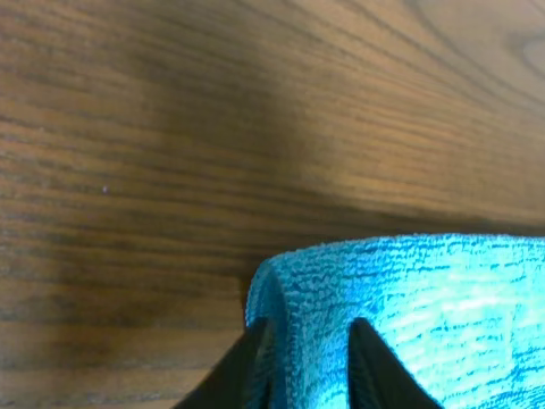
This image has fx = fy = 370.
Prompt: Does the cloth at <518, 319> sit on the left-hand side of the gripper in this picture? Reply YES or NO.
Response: NO

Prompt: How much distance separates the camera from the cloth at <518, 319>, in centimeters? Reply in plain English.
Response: Roughly 18.9 cm.

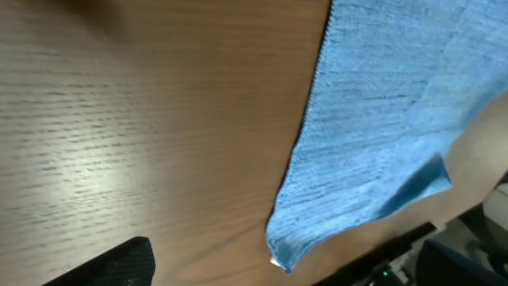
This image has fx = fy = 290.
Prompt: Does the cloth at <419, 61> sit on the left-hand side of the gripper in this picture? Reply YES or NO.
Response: NO

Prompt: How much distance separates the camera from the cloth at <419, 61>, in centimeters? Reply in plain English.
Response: Roughly 25.3 cm.

